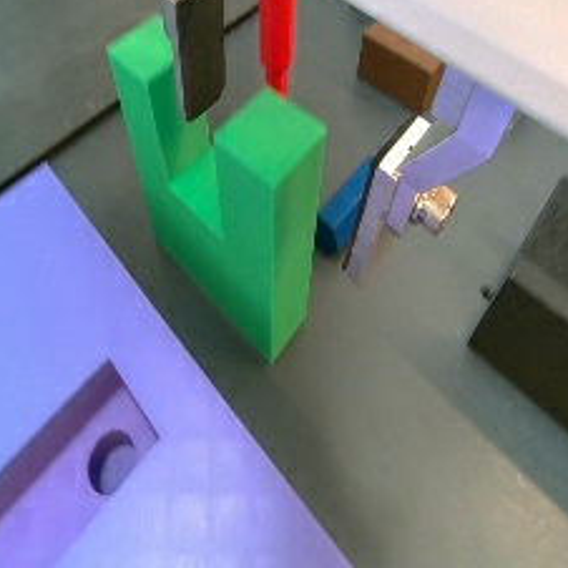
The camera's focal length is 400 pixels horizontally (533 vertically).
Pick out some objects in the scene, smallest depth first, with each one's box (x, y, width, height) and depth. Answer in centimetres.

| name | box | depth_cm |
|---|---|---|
| green U-shaped block | [108, 18, 216, 344] | 15.6 |
| blue block | [314, 158, 58, 96] | 22.6 |
| brown block | [359, 23, 86, 90] | 29.5 |

